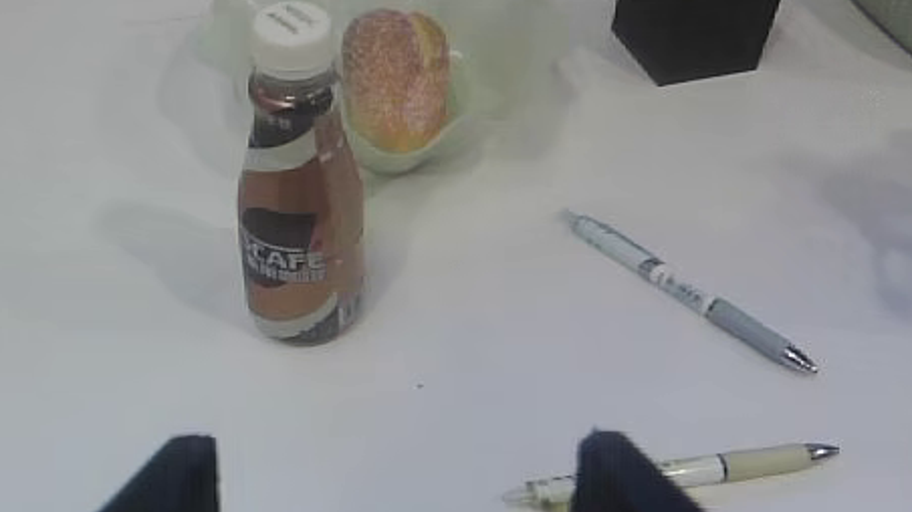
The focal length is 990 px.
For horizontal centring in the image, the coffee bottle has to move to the right.
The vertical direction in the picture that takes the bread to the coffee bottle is down.
